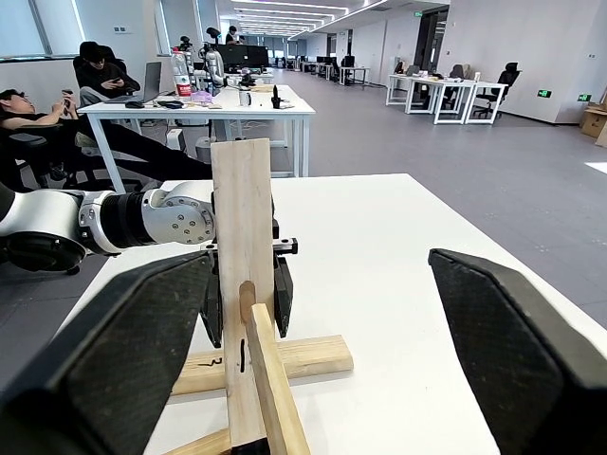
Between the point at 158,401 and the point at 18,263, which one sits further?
the point at 18,263

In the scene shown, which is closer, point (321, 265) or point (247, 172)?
point (247, 172)

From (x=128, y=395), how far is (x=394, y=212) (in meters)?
0.659

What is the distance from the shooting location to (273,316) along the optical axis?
22.4cm

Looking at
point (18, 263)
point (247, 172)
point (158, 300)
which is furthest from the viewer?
point (18, 263)

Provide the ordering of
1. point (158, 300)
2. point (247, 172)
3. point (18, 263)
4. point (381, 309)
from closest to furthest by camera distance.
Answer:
point (158, 300) → point (247, 172) → point (18, 263) → point (381, 309)

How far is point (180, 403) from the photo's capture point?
297 mm

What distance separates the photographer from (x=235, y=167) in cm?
19.1

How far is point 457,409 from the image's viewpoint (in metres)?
0.295

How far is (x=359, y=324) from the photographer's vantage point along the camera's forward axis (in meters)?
0.390

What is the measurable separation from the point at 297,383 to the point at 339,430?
63mm

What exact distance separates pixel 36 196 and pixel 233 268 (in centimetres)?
22.8

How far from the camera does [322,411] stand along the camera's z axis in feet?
0.957

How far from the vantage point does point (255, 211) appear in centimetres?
20.0

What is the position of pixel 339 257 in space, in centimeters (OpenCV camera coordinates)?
(4.3, 2.9, 52.5)

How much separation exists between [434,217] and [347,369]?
0.454 m

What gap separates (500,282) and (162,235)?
314mm

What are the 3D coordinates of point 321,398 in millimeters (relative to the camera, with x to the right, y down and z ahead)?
(6, 166, 303)

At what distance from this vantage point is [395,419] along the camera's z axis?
286 millimetres

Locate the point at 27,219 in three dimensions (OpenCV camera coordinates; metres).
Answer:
(-0.260, -0.020, 0.257)

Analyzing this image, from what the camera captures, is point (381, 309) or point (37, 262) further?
point (381, 309)

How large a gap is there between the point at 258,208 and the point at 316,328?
9.18 inches

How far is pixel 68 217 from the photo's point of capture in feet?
0.926
